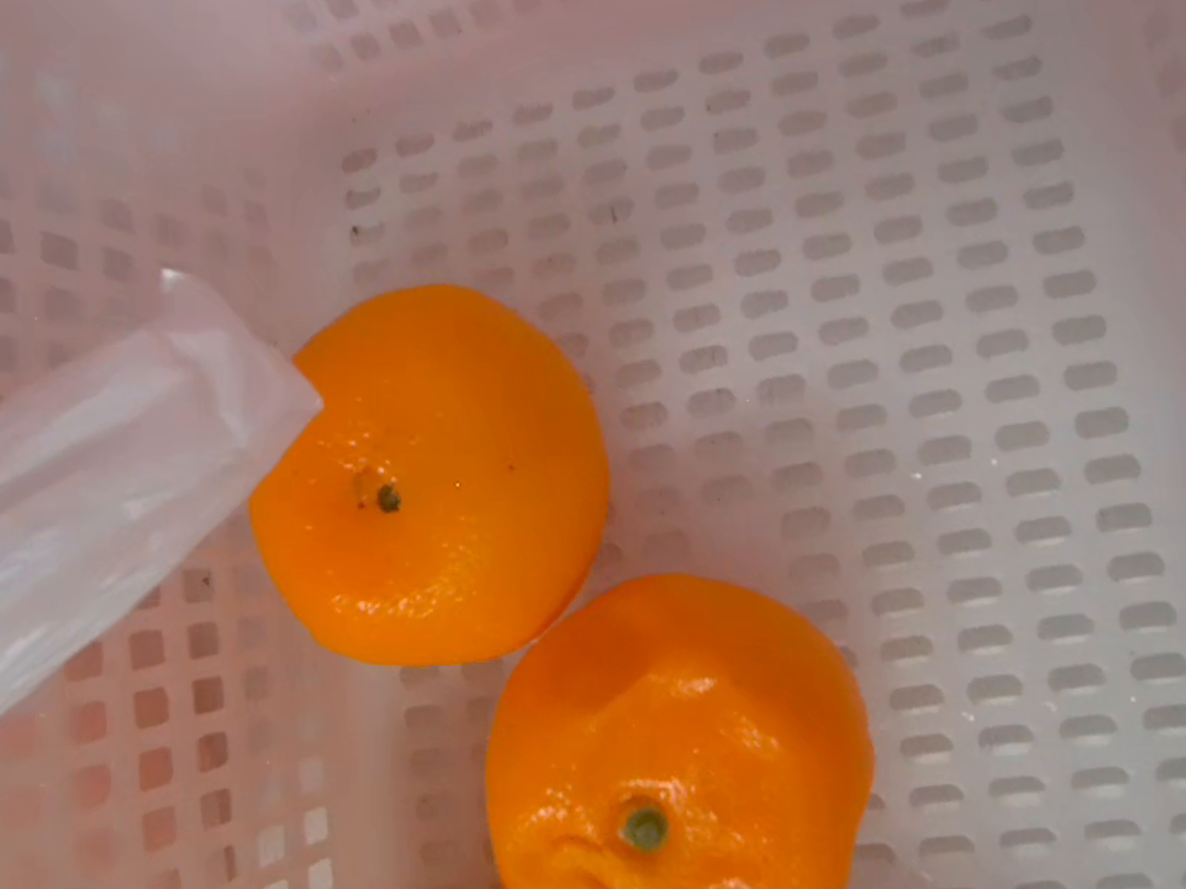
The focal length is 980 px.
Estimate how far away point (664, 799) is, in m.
0.169
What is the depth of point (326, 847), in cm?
22.6
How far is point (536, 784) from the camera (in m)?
0.176
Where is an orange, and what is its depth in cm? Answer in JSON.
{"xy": [676, 746], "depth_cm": 17.0}
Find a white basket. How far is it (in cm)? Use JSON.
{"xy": [1134, 16], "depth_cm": 20.9}
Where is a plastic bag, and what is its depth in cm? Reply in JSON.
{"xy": [132, 448], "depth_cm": 11.5}
